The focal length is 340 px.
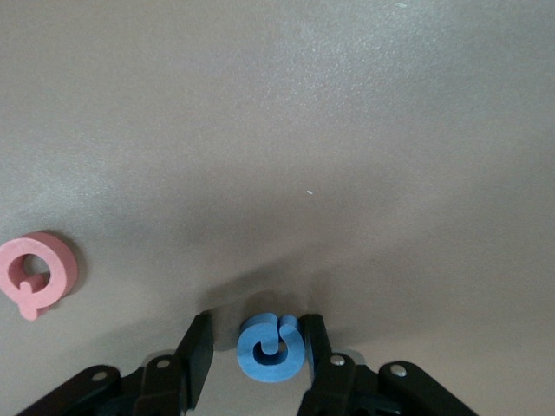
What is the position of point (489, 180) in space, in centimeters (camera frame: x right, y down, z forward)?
(8.7, -1.2, 13.8)

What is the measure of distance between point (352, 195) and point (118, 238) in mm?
104

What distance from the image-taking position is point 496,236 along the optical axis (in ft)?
0.468

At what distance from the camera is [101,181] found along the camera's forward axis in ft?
0.466

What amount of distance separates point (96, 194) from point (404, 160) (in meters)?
0.131

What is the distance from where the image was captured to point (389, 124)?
0.134 meters

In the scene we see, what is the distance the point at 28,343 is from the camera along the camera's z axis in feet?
0.524

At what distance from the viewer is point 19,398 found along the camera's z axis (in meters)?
0.166

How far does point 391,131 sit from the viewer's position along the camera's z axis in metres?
0.135

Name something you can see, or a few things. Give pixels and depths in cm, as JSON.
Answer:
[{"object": "round blue letter", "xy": [271, 348], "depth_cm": 14.6}]

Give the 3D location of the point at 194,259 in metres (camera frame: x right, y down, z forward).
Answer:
(-0.038, 0.022, 0.148)

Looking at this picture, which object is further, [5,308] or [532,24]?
[5,308]

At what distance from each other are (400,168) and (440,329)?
0.077 metres

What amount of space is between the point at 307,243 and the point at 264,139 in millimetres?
48

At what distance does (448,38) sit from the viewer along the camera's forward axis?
0.417 ft

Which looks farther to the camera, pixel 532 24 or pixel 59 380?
pixel 59 380

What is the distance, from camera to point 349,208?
0.142 meters

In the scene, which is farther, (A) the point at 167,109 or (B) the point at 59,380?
(B) the point at 59,380
